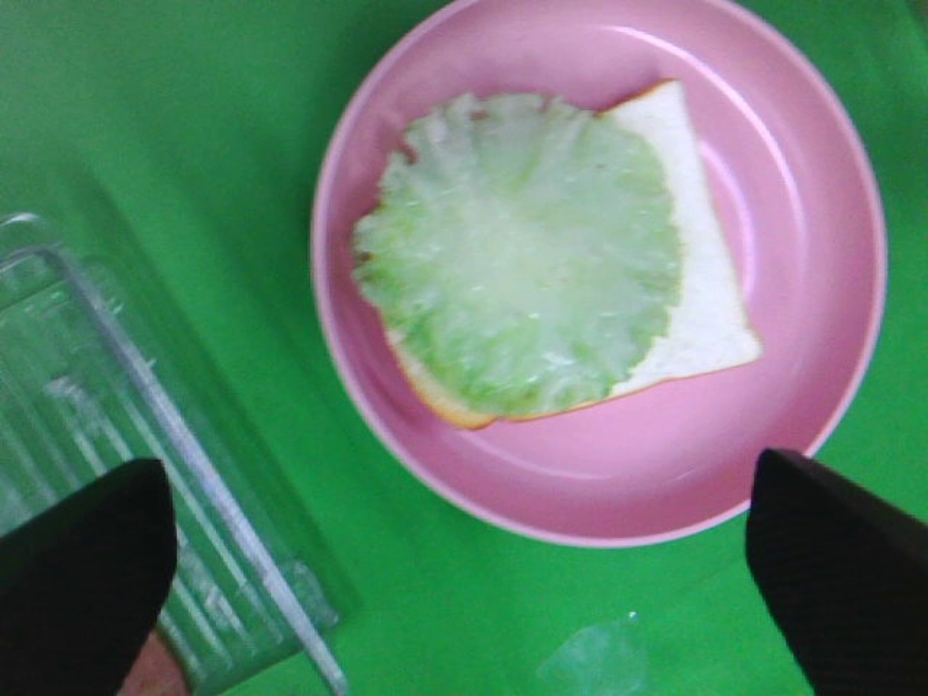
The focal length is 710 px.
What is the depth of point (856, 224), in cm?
27.1
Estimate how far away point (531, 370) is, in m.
0.262
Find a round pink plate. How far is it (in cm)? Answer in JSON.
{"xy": [645, 467], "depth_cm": 28.6}
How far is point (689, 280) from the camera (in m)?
0.263
